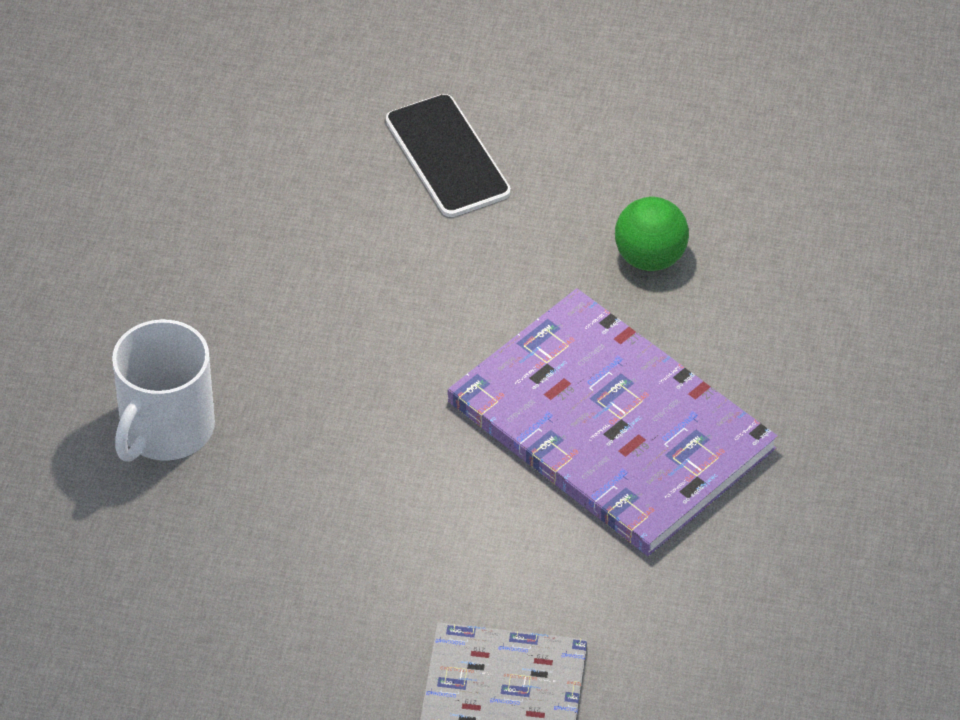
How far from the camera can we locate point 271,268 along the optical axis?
3122 mm

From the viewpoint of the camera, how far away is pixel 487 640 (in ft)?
9.36

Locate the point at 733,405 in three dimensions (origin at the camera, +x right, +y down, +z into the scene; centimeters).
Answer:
(21.9, 3.9, 300.1)

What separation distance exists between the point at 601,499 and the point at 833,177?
447 mm

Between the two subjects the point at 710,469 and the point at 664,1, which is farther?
the point at 664,1

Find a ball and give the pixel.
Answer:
(651, 233)

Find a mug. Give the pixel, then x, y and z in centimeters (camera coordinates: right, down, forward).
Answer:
[162, 391], at (-26.7, 2.6, 291.3)

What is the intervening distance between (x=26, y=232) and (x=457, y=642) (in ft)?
1.98

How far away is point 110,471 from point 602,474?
16.61 inches

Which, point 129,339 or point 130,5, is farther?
point 130,5

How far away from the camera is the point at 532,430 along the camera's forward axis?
2.98m

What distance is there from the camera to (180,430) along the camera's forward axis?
2955mm

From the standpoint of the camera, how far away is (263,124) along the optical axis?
3236 mm

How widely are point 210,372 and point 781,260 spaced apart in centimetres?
54.1

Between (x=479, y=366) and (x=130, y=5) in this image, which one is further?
(x=130, y=5)

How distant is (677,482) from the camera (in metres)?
2.95

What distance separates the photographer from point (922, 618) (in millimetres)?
2880

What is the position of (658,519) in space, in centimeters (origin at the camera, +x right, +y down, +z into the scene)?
(15.0, 13.4, 292.2)

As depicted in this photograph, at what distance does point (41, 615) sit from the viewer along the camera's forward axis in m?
2.88
